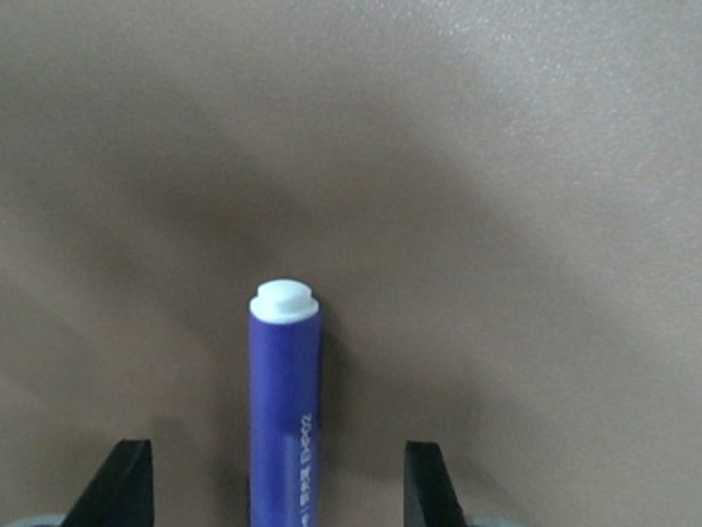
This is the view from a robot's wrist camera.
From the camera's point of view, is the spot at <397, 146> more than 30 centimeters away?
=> No
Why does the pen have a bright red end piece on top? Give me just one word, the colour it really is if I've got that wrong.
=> White
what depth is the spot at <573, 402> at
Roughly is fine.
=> 17 centimeters
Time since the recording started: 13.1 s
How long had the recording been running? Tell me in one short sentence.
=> The recording had been running for 13.1 s.
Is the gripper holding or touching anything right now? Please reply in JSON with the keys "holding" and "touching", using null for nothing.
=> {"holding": null, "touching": null}
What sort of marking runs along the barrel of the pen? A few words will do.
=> Pale printed lettering running lengthwise
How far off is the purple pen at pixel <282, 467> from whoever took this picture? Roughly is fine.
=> 16 centimeters
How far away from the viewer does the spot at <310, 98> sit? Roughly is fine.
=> 15 centimeters
